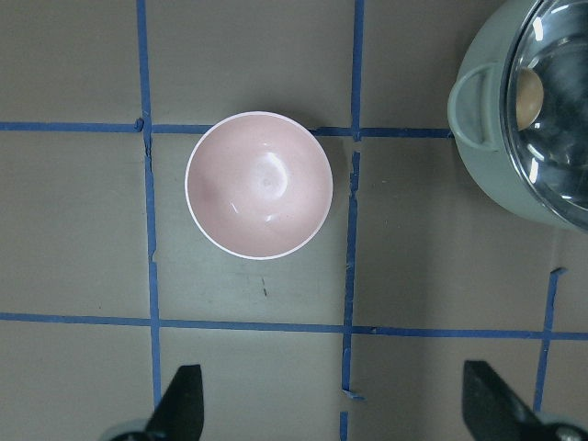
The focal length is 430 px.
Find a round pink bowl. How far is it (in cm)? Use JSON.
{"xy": [258, 184], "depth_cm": 48.8}
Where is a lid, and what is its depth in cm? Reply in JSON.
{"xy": [546, 105], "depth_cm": 42.5}
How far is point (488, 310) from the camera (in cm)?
51.0
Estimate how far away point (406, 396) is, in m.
0.534
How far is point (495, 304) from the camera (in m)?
0.508
